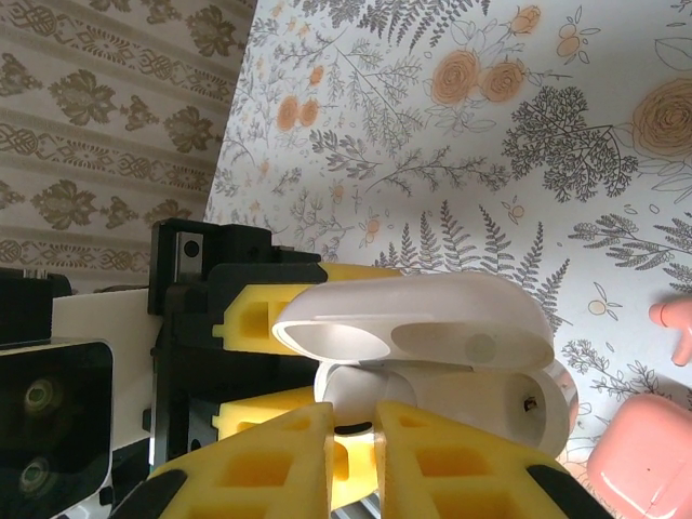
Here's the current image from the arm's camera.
- i need the depth for the earbud seen at (353,389)
I need it in centimeters.
- About 9.8 cm.
- Give me the depth of the coral case seen at (643,454). I need it in centimeters.
- About 19.2 cm.
- Which is nearer to the camera, would you say: point (291,236) or point (209,169)?
- Point (291,236).
